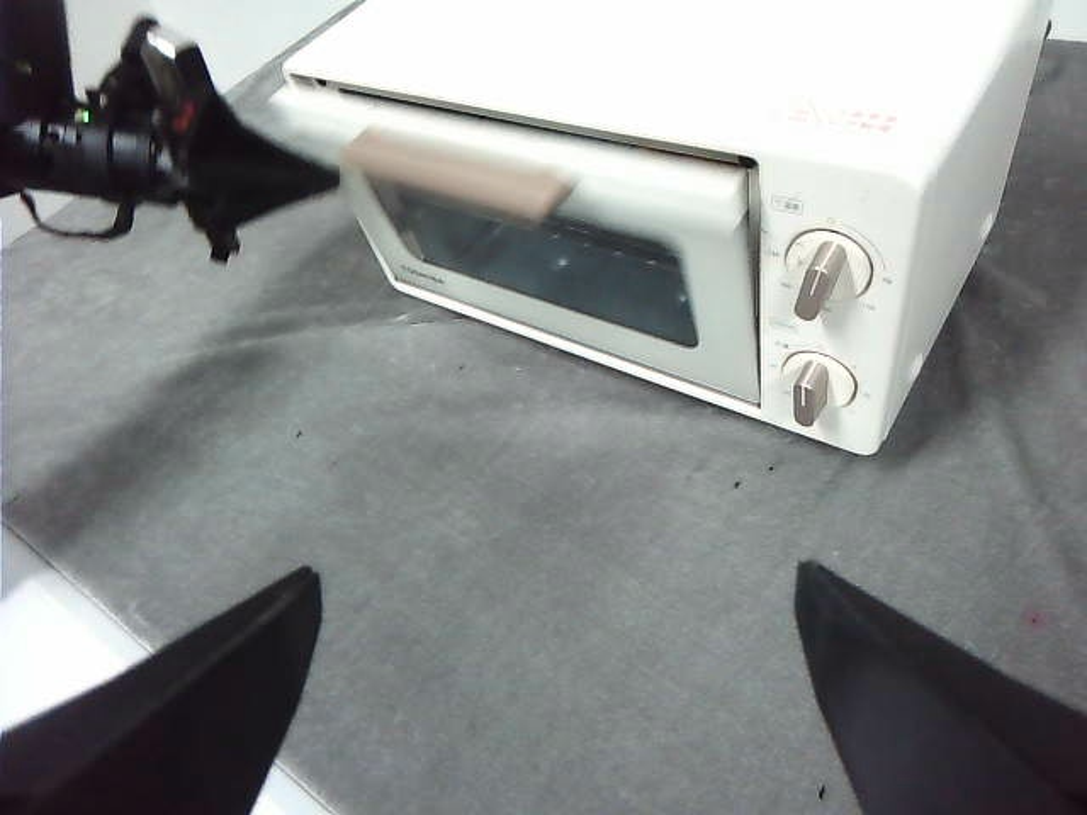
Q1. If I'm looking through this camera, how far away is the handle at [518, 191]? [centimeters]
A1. 36.7 centimeters.

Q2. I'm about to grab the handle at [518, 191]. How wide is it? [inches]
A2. 1.0 inches.

